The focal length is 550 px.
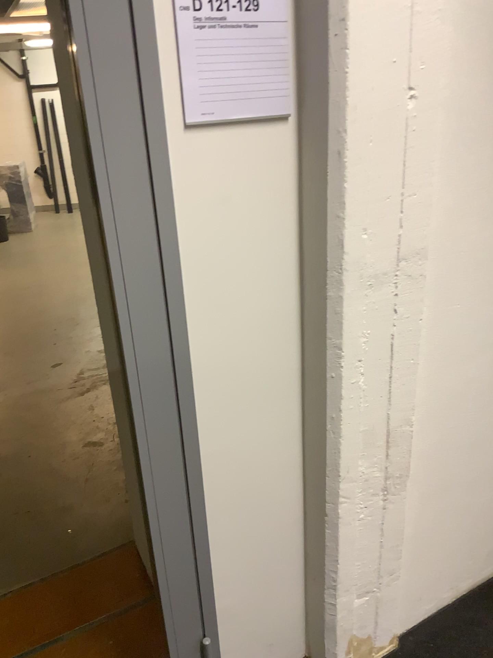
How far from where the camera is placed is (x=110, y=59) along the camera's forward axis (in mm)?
865

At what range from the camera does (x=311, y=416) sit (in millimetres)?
1274

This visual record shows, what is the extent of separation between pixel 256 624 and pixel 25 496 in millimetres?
1777

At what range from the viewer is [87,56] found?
0.85 meters

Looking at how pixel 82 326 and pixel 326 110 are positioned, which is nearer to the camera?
pixel 326 110

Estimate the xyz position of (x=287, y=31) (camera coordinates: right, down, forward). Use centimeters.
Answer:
(8, -53, 99)

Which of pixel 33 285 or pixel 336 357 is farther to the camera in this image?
pixel 33 285

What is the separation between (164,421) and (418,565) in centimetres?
96

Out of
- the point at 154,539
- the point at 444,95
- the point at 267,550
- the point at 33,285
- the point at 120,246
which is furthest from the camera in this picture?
the point at 33,285

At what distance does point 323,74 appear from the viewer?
3.15 feet

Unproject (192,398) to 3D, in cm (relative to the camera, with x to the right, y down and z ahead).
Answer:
(-11, 16, 115)

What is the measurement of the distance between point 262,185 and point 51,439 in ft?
8.87

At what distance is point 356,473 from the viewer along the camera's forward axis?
130cm

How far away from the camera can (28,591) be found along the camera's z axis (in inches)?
81.9

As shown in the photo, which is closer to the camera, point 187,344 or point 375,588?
point 187,344

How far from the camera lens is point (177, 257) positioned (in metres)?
1.03

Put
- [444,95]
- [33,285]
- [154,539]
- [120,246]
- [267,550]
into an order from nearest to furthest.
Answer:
[120,246], [444,95], [154,539], [267,550], [33,285]

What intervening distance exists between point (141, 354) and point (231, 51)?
1.87 feet

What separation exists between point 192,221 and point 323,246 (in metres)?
0.27

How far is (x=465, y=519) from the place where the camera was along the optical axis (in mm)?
1639

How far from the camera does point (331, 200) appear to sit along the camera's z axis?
1.02 meters

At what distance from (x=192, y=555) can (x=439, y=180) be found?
0.99 m

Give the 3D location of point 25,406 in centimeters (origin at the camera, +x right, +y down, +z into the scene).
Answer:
(-148, 57, 369)
